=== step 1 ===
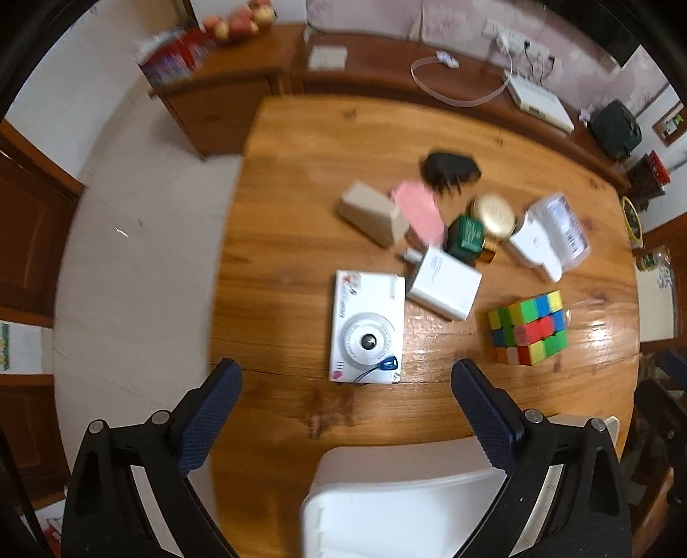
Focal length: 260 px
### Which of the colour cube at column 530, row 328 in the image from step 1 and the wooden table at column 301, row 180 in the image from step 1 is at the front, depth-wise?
colour cube

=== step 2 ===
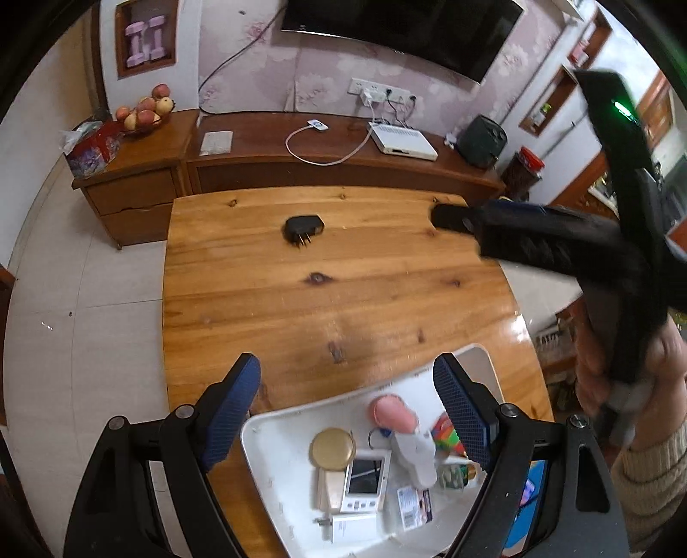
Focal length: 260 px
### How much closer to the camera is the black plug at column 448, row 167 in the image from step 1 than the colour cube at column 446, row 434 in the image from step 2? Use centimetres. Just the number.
4.5

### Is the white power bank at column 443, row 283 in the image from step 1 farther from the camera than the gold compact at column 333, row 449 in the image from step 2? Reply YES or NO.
NO

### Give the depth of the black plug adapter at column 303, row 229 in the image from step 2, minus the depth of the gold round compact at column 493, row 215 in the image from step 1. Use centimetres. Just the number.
14.9

